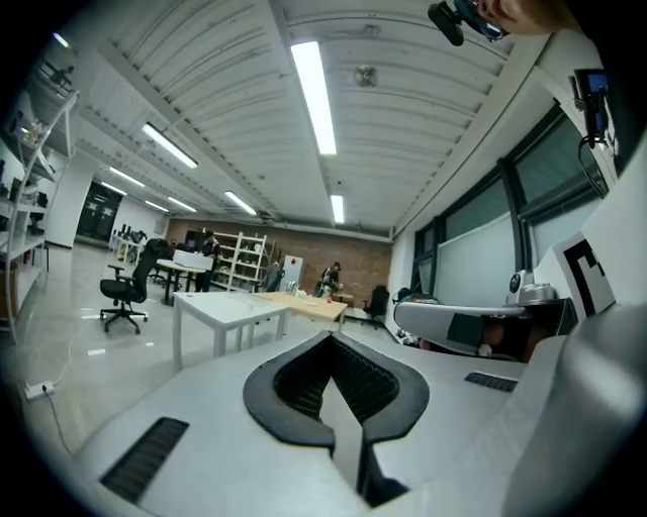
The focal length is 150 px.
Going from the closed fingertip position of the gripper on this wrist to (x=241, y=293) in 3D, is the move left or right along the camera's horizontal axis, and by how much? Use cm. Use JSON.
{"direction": "left", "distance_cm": 86.1}

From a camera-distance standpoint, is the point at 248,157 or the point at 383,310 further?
the point at 383,310

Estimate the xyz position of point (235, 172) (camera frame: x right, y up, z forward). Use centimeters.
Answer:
(-195.5, 174.0, 266.8)

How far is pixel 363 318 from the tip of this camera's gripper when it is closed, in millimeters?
4382

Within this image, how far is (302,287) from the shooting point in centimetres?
471.8

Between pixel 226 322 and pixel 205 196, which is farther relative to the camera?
pixel 205 196

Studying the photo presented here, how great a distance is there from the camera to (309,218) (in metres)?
5.02

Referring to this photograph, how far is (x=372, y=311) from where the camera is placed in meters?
3.99

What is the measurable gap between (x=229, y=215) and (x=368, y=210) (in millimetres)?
4745

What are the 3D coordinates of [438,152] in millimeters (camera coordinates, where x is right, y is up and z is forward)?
(1413, 1333, 1514)

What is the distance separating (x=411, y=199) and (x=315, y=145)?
208.9 centimetres

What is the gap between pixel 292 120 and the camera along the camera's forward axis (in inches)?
59.63

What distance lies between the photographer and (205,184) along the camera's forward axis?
330.2 centimetres

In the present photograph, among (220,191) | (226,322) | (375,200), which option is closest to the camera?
(226,322)

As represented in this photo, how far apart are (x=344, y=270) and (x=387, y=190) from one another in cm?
268.2

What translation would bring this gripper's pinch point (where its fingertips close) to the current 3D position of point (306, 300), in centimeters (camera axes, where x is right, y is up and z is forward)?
(-30.1, -54.1, 185.4)

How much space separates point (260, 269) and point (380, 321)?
393.5cm

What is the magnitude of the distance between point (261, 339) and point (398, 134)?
3.34 meters

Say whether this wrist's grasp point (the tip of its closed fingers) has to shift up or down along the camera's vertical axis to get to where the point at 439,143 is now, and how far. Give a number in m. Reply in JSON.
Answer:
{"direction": "up", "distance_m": 1.420}

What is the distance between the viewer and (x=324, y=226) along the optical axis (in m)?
4.92

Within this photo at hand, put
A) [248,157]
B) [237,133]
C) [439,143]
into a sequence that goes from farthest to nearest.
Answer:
1. [248,157]
2. [237,133]
3. [439,143]

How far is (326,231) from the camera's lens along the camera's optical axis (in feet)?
15.30

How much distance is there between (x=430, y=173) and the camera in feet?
6.28

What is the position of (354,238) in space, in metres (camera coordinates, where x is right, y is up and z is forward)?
(0.795, 0.528, 4.766)

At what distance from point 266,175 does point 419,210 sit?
3125 millimetres

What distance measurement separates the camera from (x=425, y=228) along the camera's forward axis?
126.59 inches

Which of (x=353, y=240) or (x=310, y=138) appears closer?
(x=310, y=138)
